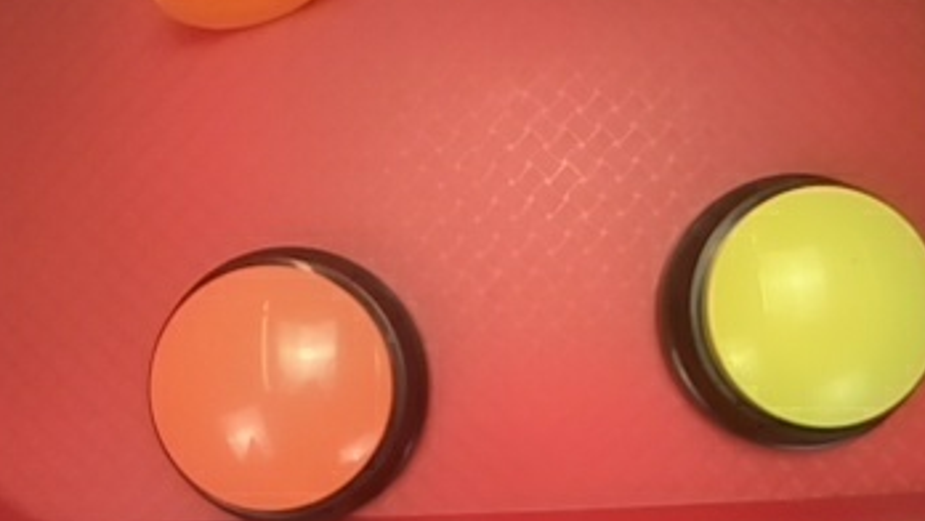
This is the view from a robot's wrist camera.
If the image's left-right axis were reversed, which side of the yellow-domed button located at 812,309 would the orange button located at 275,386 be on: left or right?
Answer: Right.
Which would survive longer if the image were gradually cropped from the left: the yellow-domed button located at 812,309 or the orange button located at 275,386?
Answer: The yellow-domed button.
